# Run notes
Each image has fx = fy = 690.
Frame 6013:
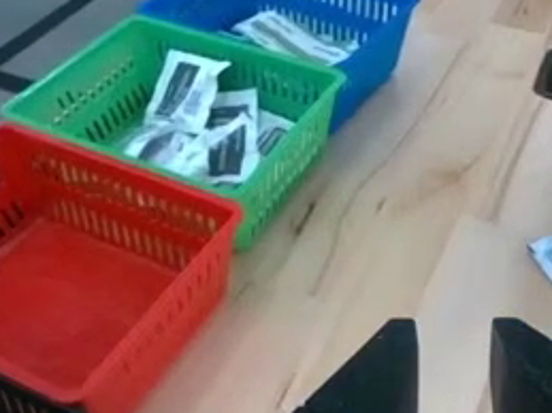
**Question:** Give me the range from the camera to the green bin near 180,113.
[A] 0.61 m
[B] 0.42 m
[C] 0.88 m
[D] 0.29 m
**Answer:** B

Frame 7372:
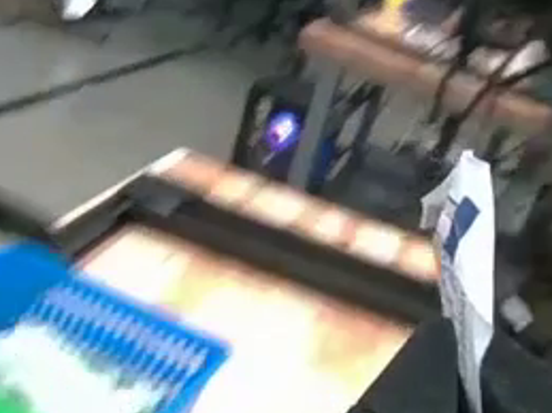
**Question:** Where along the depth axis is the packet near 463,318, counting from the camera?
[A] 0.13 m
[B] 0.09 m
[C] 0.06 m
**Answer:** B

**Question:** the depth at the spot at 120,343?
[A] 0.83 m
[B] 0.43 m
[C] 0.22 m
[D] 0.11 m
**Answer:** B

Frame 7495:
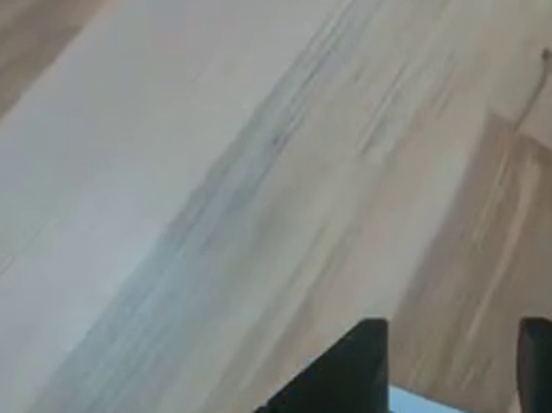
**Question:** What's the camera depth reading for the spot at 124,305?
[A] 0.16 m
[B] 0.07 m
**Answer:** A

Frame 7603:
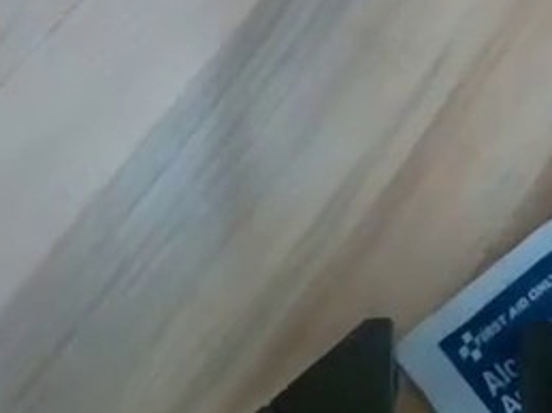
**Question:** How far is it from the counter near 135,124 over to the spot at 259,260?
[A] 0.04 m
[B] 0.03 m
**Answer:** B

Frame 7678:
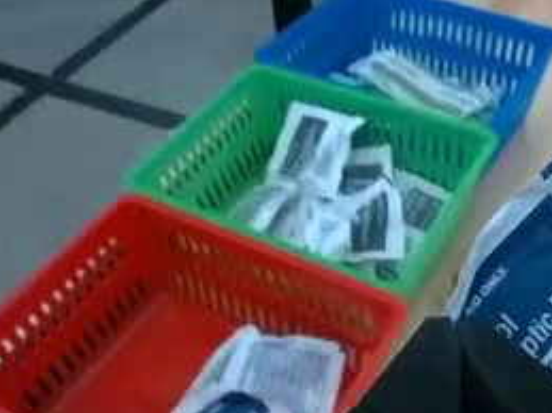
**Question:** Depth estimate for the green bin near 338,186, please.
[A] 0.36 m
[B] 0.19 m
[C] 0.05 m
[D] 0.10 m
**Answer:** A

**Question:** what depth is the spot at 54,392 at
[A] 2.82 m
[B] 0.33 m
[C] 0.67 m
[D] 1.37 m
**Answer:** B

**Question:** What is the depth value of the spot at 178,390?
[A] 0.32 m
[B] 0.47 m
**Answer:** A

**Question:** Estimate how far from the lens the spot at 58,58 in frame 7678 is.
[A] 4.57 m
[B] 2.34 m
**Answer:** B

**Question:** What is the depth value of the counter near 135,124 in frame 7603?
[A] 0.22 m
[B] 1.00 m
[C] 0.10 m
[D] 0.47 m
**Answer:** C

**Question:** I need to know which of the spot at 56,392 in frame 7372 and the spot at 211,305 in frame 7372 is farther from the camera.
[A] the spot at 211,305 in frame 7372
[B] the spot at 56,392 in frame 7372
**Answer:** A

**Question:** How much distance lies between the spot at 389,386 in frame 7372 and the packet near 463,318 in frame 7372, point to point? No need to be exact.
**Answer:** 0.02 m

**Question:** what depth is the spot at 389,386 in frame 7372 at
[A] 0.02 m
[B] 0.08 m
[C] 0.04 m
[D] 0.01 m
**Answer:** B

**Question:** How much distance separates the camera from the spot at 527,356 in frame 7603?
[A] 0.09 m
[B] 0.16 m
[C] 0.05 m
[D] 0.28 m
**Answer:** A

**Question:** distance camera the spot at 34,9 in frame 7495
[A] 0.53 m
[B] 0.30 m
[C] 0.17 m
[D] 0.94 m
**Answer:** C

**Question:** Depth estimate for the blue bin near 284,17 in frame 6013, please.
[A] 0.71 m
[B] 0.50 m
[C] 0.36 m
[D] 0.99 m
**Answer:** B

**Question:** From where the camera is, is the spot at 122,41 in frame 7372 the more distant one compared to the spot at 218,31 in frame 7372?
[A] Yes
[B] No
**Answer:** B

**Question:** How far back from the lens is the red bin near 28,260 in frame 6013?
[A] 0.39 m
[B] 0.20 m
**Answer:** A

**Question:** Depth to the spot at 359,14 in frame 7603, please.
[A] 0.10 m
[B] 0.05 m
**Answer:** A

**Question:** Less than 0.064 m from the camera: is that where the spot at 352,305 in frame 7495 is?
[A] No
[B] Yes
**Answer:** A

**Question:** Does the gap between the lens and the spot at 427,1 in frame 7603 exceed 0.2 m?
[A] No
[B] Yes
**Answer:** A

